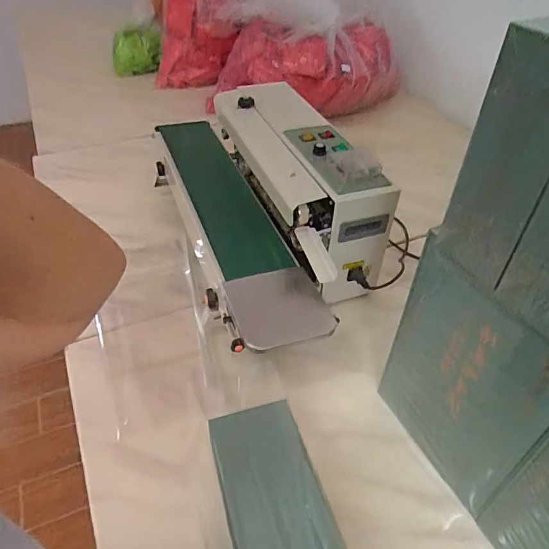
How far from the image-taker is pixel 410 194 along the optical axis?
128.9 cm

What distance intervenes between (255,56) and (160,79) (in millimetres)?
346

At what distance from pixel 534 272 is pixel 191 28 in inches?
46.56

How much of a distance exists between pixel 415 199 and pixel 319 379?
67.9 cm

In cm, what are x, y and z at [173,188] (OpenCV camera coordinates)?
(-24.5, -20.9, 112.0)

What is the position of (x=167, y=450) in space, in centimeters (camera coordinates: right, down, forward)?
(-16.6, 27.1, 71.3)

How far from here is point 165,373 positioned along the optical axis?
2.692 ft

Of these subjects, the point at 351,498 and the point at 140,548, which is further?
the point at 351,498

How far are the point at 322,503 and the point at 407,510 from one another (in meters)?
0.31

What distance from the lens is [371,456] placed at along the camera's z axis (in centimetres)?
72.9

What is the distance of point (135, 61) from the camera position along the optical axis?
154.3 centimetres

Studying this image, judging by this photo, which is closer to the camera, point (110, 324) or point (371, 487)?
point (371, 487)

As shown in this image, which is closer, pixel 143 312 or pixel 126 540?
pixel 126 540

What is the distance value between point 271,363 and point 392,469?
0.25 m

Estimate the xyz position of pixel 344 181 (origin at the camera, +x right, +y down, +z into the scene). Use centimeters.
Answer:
(12.8, -17.2, 85.2)

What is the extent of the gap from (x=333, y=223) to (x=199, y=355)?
1.131ft

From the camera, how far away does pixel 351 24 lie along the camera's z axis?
1494 millimetres

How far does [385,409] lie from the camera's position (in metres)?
0.78

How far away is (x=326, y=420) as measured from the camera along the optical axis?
2.510ft

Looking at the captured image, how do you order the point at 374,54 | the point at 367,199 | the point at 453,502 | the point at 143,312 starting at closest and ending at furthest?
the point at 453,502, the point at 367,199, the point at 143,312, the point at 374,54

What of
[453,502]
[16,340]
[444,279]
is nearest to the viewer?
[16,340]

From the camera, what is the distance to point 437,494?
0.68 m

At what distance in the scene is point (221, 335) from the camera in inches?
34.04
